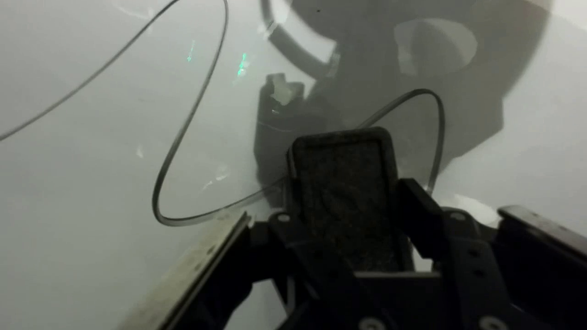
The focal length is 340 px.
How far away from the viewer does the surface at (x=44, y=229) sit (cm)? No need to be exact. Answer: About 18 cm
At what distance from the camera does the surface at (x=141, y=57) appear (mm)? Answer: About 215 mm
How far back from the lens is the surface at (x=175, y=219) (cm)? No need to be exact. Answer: About 19 cm
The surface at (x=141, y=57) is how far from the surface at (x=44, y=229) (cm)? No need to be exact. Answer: About 12 cm
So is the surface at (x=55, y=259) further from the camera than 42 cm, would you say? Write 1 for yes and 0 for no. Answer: 0
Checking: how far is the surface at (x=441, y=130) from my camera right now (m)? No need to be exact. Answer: About 0.22 m
